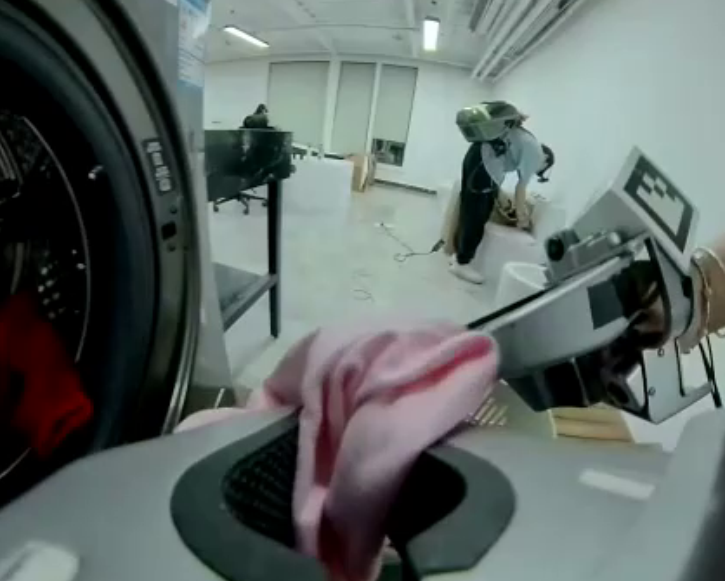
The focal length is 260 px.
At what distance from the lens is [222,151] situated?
0.46 meters

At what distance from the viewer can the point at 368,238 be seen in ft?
8.03

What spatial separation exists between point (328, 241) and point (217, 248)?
93.2cm

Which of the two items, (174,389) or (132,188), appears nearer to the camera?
(132,188)

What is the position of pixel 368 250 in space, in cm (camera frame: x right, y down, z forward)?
(5.3, -34.0, 220.6)

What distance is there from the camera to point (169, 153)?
0.19 meters

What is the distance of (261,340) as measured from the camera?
1.13 metres

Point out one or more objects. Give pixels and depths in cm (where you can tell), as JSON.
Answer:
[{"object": "pink garment", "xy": [370, 408]}, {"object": "black table", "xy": [245, 167], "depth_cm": 55.1}, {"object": "washing machine", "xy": [118, 182], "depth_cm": 15.0}, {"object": "red garment", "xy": [30, 375]}]

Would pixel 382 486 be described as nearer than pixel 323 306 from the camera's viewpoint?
Yes

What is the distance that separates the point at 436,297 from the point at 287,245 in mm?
1233

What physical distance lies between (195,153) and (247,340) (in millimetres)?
1009

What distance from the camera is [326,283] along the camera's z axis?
1.66 meters

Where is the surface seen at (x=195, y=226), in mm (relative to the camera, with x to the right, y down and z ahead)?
(-191, -73, 259)

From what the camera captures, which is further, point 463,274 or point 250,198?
point 250,198

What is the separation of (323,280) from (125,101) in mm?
1573

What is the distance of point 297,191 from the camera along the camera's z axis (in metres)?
2.96

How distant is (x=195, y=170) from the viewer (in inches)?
9.59

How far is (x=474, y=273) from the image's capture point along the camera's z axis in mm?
2032
